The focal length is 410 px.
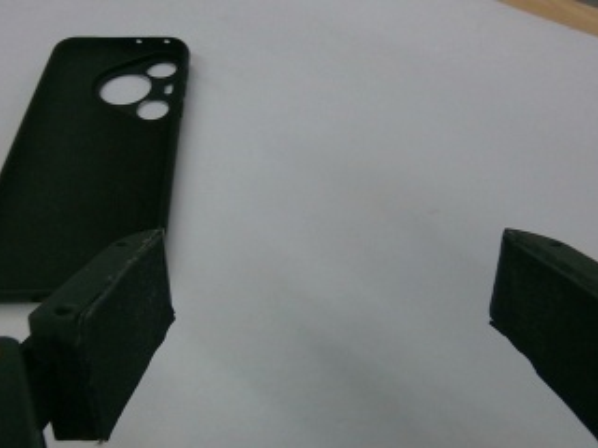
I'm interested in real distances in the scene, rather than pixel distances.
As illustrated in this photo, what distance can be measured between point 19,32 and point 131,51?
79 millimetres

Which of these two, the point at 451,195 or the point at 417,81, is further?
the point at 417,81

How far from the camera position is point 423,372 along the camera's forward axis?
0.157 metres

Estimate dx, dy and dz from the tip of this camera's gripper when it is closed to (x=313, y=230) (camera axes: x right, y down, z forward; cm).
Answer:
(-0.1, -0.3, 7.8)

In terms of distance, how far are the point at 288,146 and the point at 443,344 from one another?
0.124m

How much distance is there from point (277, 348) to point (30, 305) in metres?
0.100

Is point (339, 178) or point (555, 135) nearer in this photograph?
point (339, 178)

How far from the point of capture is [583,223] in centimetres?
20.2

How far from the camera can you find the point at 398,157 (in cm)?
22.0

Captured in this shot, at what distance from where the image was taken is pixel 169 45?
0.255 meters

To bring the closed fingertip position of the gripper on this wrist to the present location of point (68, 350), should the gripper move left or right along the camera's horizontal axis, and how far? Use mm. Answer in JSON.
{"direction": "left", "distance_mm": 43}

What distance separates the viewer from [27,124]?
0.696 ft

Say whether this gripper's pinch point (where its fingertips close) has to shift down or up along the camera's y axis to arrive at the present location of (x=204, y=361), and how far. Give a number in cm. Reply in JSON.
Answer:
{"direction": "down", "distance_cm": 4.6}

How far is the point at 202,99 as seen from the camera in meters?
0.236

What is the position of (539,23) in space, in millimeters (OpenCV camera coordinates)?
(183, -153, 308)

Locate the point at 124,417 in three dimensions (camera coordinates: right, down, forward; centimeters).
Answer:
(-6.1, 6.8, 14.1)

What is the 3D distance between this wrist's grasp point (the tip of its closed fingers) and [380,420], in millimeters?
76

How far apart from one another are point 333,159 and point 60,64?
177mm

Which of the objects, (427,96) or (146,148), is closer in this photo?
(146,148)

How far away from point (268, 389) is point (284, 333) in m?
0.022

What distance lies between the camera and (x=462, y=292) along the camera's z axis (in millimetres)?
177

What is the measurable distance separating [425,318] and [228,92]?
0.166 metres

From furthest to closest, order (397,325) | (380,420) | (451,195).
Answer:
(451,195)
(397,325)
(380,420)

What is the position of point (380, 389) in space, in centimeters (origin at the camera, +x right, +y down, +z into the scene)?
(3.0, 6.2, 15.2)

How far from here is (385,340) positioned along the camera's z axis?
0.163 metres

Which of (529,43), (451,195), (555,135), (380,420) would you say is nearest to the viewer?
(380,420)

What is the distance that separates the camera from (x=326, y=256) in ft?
0.599
